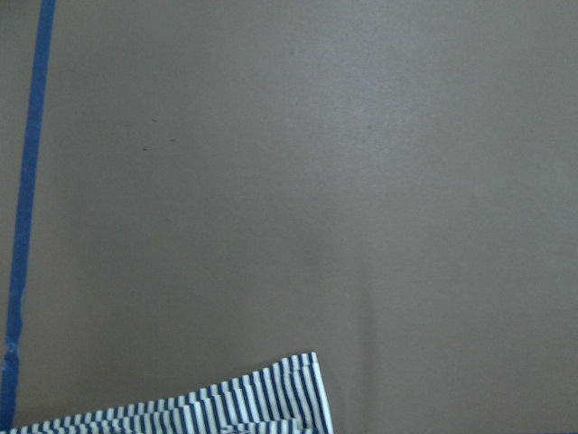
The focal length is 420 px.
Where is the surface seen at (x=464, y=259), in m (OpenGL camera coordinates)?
(0.114, -0.028, -0.272)

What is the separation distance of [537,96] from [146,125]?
274mm

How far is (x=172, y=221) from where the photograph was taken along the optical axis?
0.884 ft

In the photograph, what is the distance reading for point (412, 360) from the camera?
25.9cm

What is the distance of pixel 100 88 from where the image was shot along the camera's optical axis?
0.935 ft

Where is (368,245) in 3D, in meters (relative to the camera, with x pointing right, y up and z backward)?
(0.051, -0.019, -0.272)

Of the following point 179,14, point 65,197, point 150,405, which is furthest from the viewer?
point 179,14

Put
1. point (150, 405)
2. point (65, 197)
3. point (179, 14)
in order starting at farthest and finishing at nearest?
1. point (179, 14)
2. point (65, 197)
3. point (150, 405)

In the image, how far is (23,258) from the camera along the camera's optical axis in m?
0.262

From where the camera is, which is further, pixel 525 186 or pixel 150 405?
pixel 525 186

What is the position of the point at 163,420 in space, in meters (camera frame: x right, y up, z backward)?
(-0.074, -0.120, -0.244)

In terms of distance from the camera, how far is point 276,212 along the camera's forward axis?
0.273 meters

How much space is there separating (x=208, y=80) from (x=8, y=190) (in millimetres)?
149

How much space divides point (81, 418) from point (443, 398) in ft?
0.713

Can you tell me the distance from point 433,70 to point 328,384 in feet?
0.734

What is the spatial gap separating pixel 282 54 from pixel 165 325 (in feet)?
0.649

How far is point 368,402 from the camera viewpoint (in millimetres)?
253

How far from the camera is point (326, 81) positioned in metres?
0.292

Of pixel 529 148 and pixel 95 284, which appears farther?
pixel 529 148

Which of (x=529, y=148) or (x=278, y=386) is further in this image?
(x=529, y=148)

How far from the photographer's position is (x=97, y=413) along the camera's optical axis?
0.246m

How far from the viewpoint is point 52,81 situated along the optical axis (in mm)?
285

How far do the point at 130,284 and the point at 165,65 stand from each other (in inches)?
5.92
